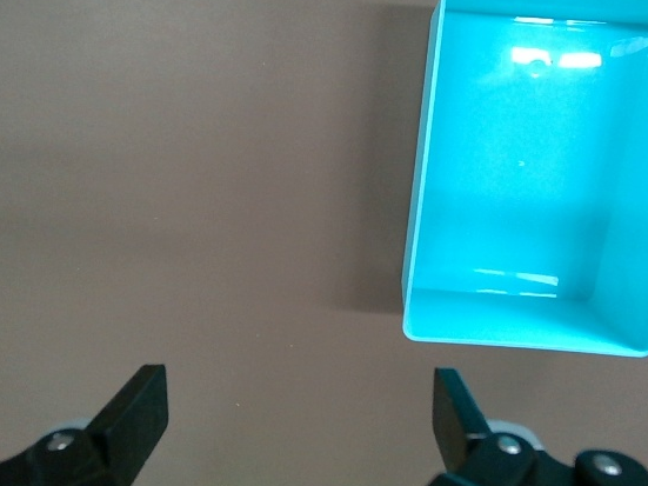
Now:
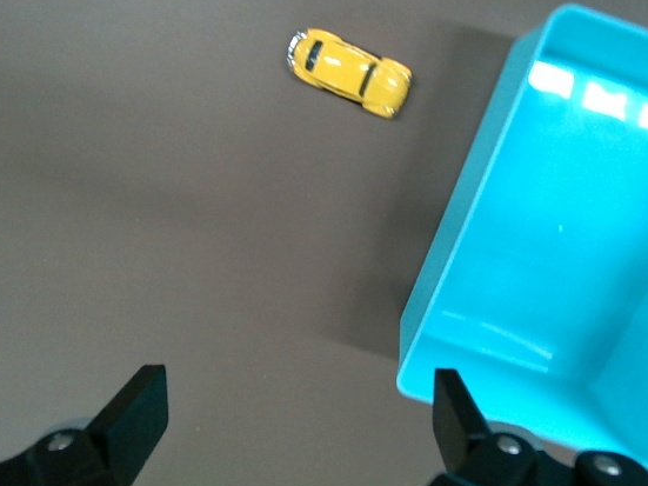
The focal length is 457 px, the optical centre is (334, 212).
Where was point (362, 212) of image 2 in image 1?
[340, 193]
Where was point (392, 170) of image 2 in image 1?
[356, 149]
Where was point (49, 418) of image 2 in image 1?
hidden
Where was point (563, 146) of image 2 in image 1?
[501, 90]
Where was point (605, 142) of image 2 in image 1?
[536, 77]
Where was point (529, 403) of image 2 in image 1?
[532, 324]
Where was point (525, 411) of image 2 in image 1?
[528, 331]
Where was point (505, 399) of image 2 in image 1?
[509, 326]
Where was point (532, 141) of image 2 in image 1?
[472, 93]
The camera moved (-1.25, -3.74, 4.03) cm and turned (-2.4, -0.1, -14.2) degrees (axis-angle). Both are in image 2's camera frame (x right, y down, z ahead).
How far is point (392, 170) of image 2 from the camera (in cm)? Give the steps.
In image 1: (356, 149)
Lens distortion: small
With the camera's turn undone = (356, 149) rotated by (2.4, 0.1, 14.2) degrees = (374, 137)
Disparity in y = 137 - 170 = -33 px
Pixels from centre = 137 - 212 = -75 px
Depth = (focal length × move down - pixels from centre × move ahead) / disparity = (457 × (-3.74) - (-75) × 4.03) / (-33) = (-1709.18 - (-302.25)) / (-33) = -1406.93 / (-33) = 42.6 cm
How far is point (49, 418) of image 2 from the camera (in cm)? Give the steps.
In image 1: hidden, so can't triangulate
Estimated depth ≈ 53.5 cm
